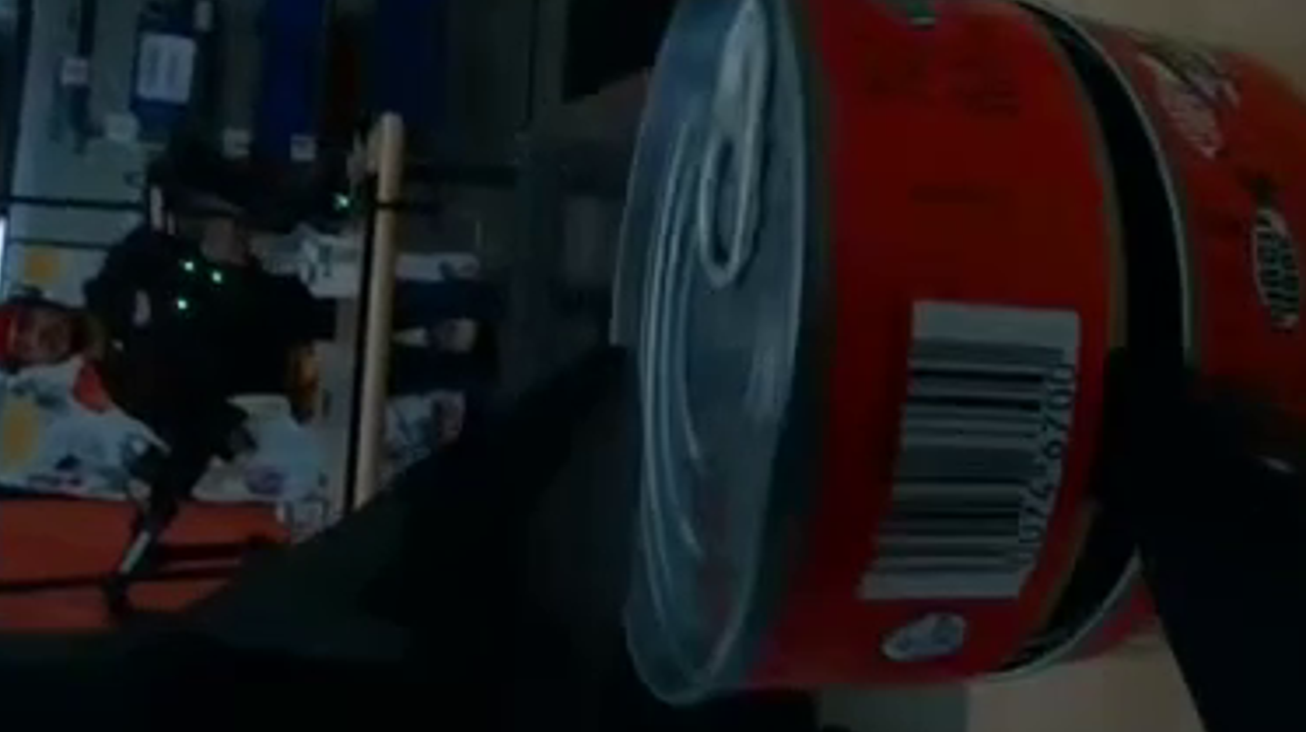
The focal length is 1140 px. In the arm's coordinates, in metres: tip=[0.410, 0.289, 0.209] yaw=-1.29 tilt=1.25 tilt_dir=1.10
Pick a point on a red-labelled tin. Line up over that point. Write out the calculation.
Red-labelled tin: pixel (870, 274)
Going straight down, the gripper lands at: (1296, 433)
Error right in the image ≈ 0.014 m, after correcting for the viewing angle (in raw pixels, the point is left of the landing spot)
Error up in the image ≈ 0.008 m
Image right, in the arm's axes = (cos(yaw), sin(yaw)) = (cos(-1.29), sin(-1.29)) = (0.277, -0.961)
Image up, in the arm's axes = (-sin(yaw), cos(yaw)) = (0.961, 0.277)
Move = error right * image right + error up * image up = 0.014 * (0.277, -0.961) + 0.008 * (0.961, 0.277) = (0.012, -0.011) m
New position = tip + move = (0.410, 0.289) + (0.012, -0.011) = (0.422, 0.278) m
Length of the move = sqrt(0.012^2 + (-0.011)^2) = 0.016 m
Lined up already (within 0.02 m)? 0.016 < 0.02, so yes
